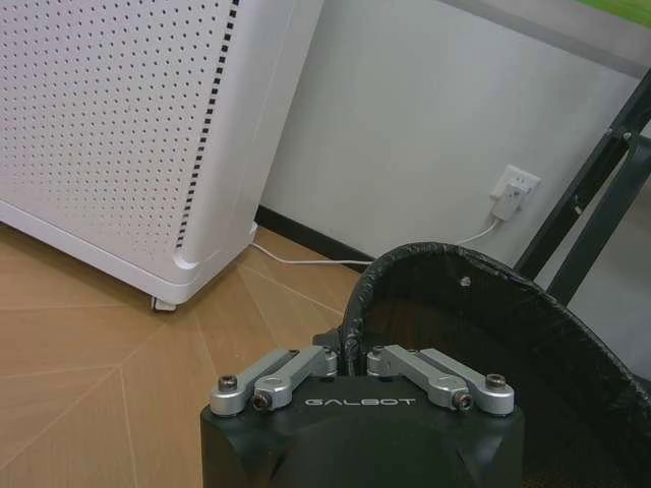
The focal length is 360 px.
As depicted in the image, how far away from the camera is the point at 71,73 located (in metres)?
0.43

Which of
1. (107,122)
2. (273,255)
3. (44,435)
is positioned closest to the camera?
(44,435)

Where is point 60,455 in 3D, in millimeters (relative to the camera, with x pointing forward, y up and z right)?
(342, -204, -249)

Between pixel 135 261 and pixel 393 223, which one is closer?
pixel 135 261

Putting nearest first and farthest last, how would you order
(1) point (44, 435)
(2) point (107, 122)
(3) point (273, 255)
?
(1) point (44, 435)
(2) point (107, 122)
(3) point (273, 255)

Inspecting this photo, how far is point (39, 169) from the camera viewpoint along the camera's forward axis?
503mm

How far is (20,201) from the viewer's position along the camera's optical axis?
0.53 metres

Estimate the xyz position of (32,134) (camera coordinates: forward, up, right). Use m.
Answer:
(0.481, 0.154, -0.390)

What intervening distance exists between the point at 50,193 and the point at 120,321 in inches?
8.62

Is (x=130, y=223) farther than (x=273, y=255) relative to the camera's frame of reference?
No

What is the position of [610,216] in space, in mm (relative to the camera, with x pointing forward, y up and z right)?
(629, 55, 526)

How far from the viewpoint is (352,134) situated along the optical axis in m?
0.79

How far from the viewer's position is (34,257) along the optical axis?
1.721 feet

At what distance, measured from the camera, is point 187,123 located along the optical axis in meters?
0.42

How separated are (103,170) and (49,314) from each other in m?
0.20

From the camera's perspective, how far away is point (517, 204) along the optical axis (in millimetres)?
766

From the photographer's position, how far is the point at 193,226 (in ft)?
1.61

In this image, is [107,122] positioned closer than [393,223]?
Yes

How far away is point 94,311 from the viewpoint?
487 mm

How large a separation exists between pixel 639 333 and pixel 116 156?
111.1 centimetres

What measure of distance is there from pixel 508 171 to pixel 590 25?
274mm

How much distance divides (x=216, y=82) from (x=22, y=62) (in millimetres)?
259

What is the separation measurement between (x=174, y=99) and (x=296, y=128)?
43.4 cm
